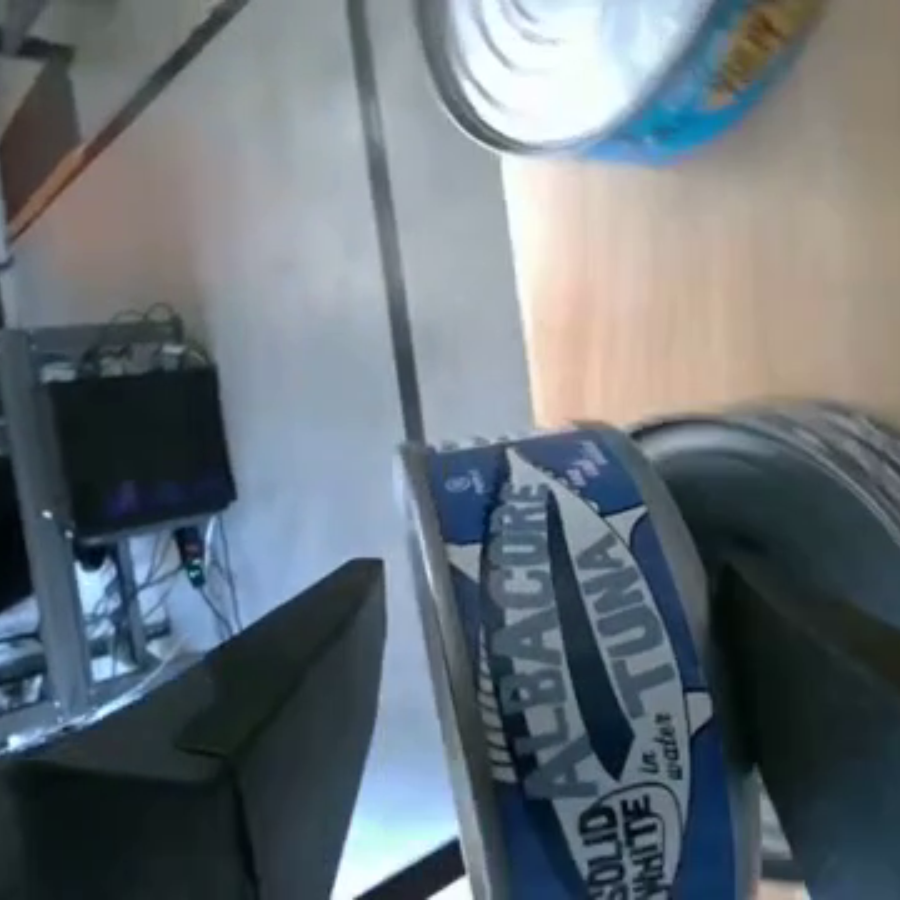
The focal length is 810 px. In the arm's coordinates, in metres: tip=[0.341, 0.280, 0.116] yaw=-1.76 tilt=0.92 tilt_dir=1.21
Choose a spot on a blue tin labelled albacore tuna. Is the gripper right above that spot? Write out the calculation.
Blue tin labelled albacore tuna: at (576, 656)
Spot straight below the gripper: (562, 598)
Gap right in the picture: about 0.012 m
Gap up in the picture: about -0.001 m
Picture right, in the arm's axes = (cos(yaw), sin(yaw)) = (cos(-1.76), sin(-1.76)) = (-0.188, -0.982)
Picture up, in the arm's axes = (-sin(yaw), cos(yaw)) = (0.982, -0.188)
Move = gap right * picture right + gap up * picture up = 0.012 * (-0.188, -0.982) + (-0.001) * (0.982, -0.188) = (-0.003, -0.012) m
Goal = tip + move = (0.341, 0.280) + (-0.003, -0.012) = (0.338, 0.268) m
Length of the move = sqrt((-0.003)^2 + (-0.012)^2) = 0.012 m
Lined up (within 0.02 m)? 0.012 < 0.02, so yes
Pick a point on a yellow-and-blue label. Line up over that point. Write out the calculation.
Yellow-and-blue label: at (708, 91)
Spot straight below the gripper: (562, 598)
Gap right in the picture: about -0.025 m, after correcting for the viewing angle (in raw pixels, the point is right of the landing spot)
Gap up in the picture: about 0.076 m
Picture right, in the arm's axes = (cos(yaw), sin(yaw)) = (cos(-1.76), sin(-1.76)) = (-0.188, -0.982)
Picture up, in the arm's axes = (-sin(yaw), cos(yaw)) = (0.982, -0.188)
Move = gap right * picture right + gap up * picture up = -0.025 * (-0.188, -0.982) + 0.076 * (0.982, -0.188) = (0.079, 0.010) m
Goal = tip + move = (0.341, 0.280) + (0.079, 0.010) = (0.420, 0.290) m
Length of the move = sqrt(0.079^2 + 0.010^2) = 0.080 m
Lined up to begin with (within 0.02 m)? 0.080 >= 0.02, so no
